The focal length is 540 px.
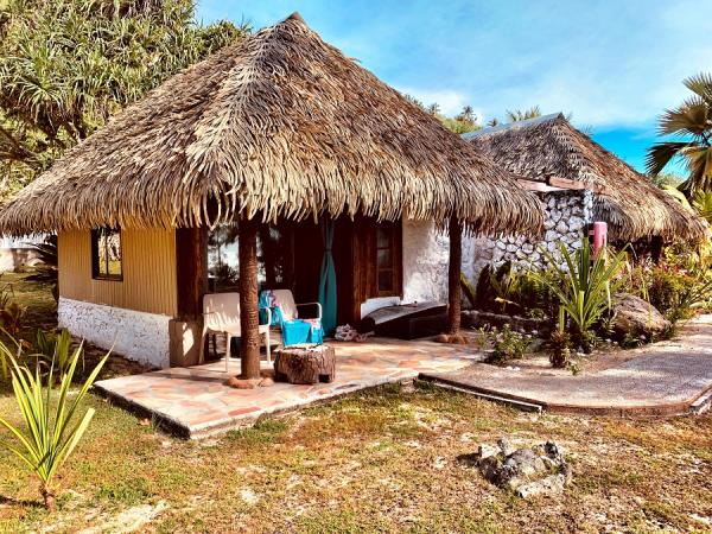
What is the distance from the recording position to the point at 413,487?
10.2 ft

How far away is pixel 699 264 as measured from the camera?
432 inches

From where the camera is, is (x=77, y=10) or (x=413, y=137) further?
(x=77, y=10)

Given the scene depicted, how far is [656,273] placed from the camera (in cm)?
873

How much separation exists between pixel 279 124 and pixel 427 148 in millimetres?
2138

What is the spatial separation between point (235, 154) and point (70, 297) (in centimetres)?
547

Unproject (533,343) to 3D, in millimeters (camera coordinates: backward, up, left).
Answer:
(-7113, -1018, -2359)

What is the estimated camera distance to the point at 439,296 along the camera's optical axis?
356 inches

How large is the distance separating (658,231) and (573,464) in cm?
842

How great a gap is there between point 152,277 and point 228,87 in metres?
2.47

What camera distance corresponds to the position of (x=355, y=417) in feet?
14.1

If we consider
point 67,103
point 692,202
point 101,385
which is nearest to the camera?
point 101,385

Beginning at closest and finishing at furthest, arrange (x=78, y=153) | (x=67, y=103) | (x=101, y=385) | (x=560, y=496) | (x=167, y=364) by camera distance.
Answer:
(x=560, y=496), (x=101, y=385), (x=167, y=364), (x=78, y=153), (x=67, y=103)

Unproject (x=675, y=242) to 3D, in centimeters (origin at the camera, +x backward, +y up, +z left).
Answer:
(-1173, 53, -701)

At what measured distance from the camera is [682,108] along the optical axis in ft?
40.2

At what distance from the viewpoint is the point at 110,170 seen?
17.7ft

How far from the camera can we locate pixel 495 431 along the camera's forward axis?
4.01 metres

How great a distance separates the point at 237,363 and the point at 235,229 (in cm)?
198

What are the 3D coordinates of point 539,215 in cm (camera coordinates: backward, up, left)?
(-699, 67, -239)

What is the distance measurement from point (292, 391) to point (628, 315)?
4.85 metres

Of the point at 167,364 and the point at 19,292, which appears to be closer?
the point at 167,364

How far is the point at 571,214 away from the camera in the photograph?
8.50 metres

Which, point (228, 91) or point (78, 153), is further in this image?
point (78, 153)
